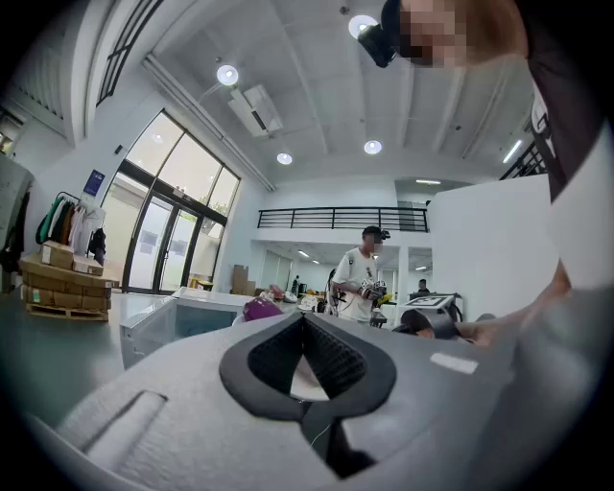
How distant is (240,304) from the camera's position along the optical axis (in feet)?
2.144

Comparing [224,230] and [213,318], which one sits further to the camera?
[224,230]

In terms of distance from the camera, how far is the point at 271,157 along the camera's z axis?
5137 mm

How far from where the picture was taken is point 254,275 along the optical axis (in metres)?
5.493

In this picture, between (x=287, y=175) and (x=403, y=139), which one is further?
(x=287, y=175)

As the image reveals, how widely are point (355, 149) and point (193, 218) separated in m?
5.617

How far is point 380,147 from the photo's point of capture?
11.527ft

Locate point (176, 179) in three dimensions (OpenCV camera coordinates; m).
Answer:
(-3.368, -1.678, 2.854)

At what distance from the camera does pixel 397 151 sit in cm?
402.3

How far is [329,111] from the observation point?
10.808 feet

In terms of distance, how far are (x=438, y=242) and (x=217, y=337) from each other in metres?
4.625

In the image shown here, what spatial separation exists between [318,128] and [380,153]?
2352 mm

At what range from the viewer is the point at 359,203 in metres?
4.495

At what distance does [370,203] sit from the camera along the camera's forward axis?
4385 mm

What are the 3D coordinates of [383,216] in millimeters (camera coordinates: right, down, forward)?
(2471, -879, 4227)

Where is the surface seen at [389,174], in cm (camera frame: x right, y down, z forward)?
(281.4, -232.7, 414.4)

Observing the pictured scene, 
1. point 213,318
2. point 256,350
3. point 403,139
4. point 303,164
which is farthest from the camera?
point 303,164

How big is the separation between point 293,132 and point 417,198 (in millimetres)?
4783

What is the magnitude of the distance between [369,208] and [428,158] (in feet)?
9.464

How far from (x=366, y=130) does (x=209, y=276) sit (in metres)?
6.736

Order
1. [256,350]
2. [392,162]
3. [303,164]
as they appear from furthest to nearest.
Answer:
[303,164] → [392,162] → [256,350]

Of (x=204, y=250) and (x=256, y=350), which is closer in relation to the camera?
(x=256, y=350)

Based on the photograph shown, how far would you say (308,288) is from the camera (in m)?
6.203
